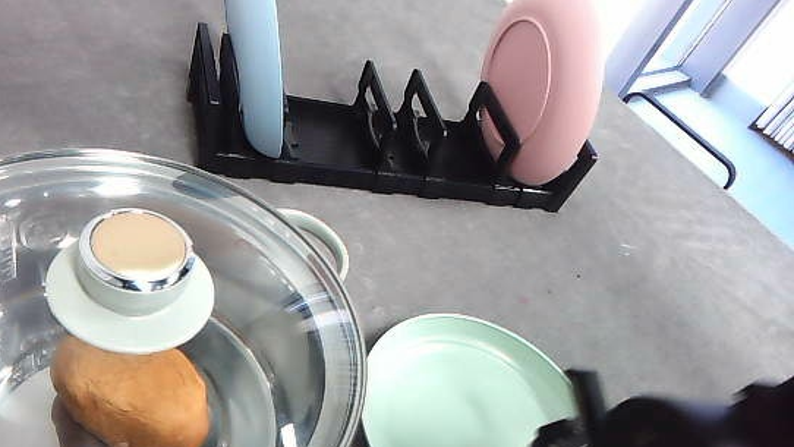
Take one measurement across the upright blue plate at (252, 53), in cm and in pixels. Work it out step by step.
Real size ~ 3.8 cm
Edge pixels: (235, 56), (281, 52)
Size in the image = sqrt((281 - 235)**2 + (56 - 52)**2) = 46 px
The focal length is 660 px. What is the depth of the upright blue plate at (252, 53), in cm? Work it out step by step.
Distance = focal length * real size / size in the image = 660 * 3.8 / 46 = 54.5 cm
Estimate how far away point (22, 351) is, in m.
0.401
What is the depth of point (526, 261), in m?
0.689
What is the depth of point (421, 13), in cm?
98.7
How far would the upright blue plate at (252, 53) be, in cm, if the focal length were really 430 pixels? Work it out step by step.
Distance = focal length * real size / size in the image = 430 * 3.8 / 46 = 35.5 cm
